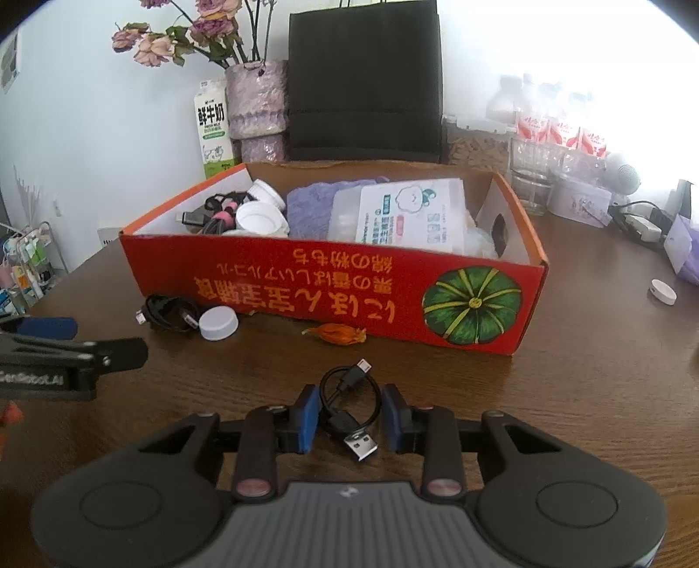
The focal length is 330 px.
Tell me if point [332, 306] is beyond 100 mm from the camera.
yes
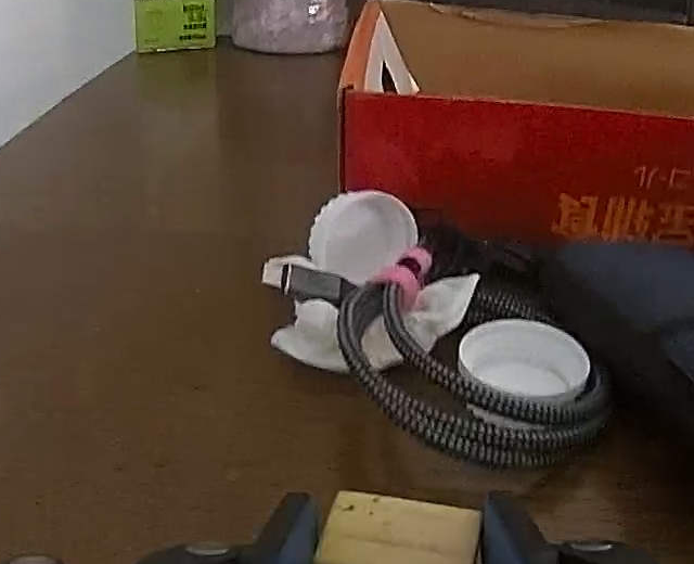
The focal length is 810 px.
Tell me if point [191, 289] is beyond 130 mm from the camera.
yes
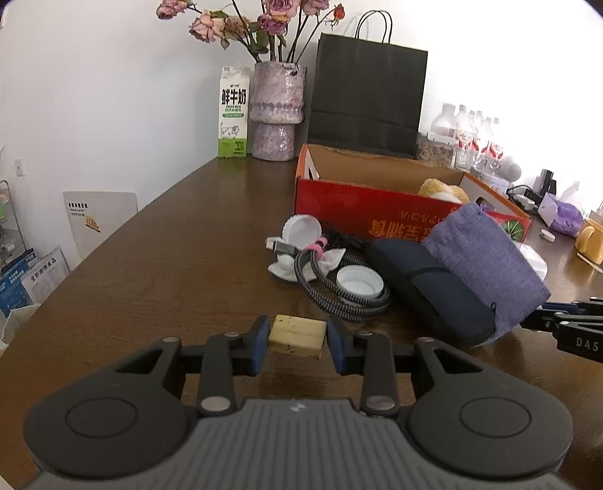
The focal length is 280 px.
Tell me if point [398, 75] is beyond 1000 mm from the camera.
no
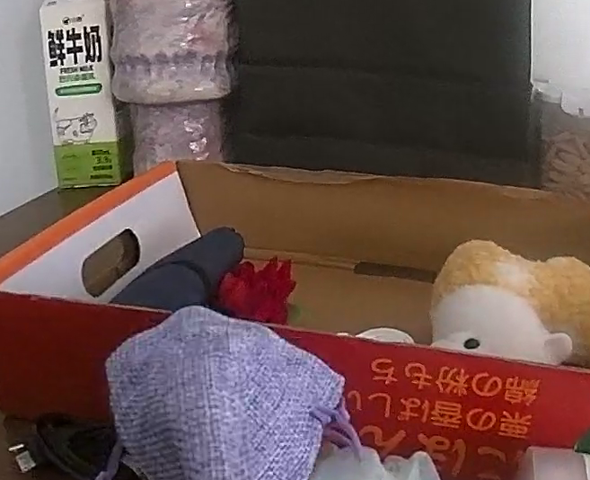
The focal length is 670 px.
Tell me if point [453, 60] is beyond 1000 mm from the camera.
no
